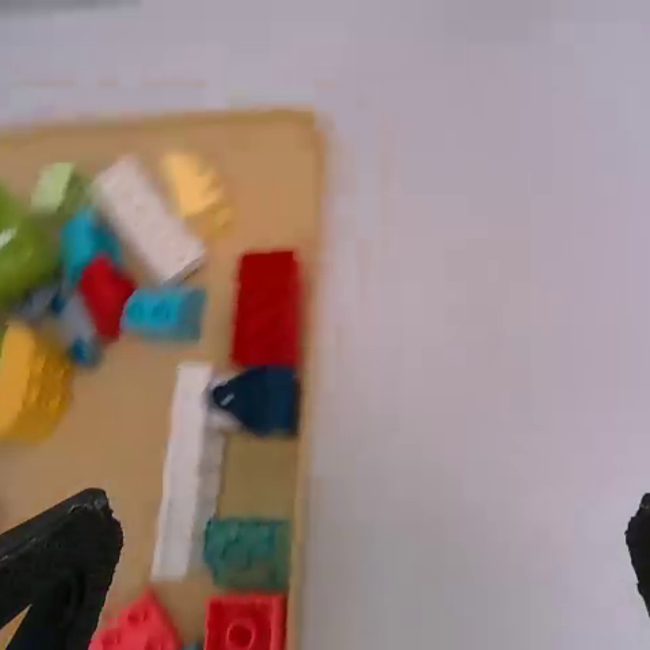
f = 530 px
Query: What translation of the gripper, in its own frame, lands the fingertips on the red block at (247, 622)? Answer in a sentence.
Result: Move the gripper 53 mm to the left, 138 mm down and 76 mm forward.
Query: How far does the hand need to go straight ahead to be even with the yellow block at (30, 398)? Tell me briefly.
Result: Approx. 158 mm.
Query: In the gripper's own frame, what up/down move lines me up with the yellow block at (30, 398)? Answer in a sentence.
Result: The up/down move of the end effector in its own frame that lines it up with the yellow block at (30, 398) is 79 mm down.
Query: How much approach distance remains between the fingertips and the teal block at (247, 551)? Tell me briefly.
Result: Roughly 99 mm.
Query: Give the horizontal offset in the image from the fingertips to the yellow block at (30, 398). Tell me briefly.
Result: Probably 176 mm to the left.
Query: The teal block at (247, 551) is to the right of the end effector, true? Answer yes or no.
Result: No
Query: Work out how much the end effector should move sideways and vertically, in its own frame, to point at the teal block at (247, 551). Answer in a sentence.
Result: To line the gripper up with the teal block at (247, 551) in its own frame, it should move 55 mm to the left and 122 mm down.
